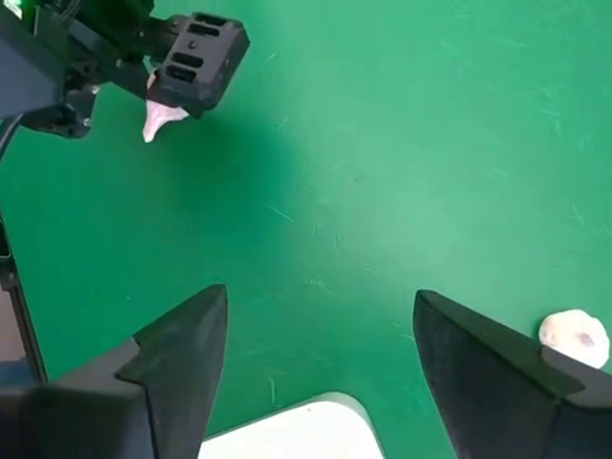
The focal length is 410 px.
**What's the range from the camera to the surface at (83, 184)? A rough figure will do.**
36 centimeters

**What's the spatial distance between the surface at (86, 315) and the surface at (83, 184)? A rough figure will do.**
12 centimeters

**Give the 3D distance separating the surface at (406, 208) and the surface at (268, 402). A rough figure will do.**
17 centimeters

